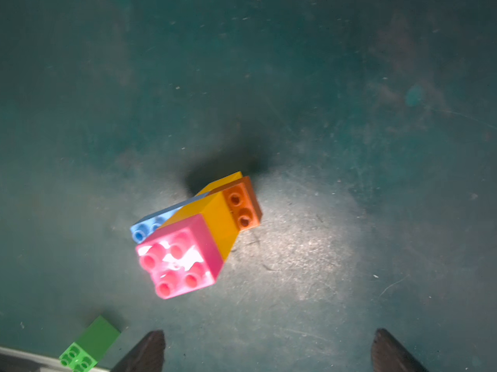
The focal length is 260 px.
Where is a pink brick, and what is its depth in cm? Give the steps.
Location: (181, 260)
Endpoints: (146, 270), (216, 245)
Size in pixels = sqrt((216 - 146)**2 + (270 - 245)**2) = 74 px
True size ~ 3.8 cm
Depth = focal length * true size / size in pixels = 260 * 3.8 / 74 = 13.4 cm
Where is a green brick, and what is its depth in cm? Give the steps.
Location: (85, 352)
Endpoints: (79, 337), (101, 358)
Size in pixels = sqrt((101 - 79)**2 + (358 - 337)**2) = 30 px
True size ~ 3.1 cm
Depth = focal length * true size / size in pixels = 260 * 3.1 / 30 = 26.9 cm
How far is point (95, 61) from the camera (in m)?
0.226
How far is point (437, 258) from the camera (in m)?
0.238
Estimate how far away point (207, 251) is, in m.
0.138
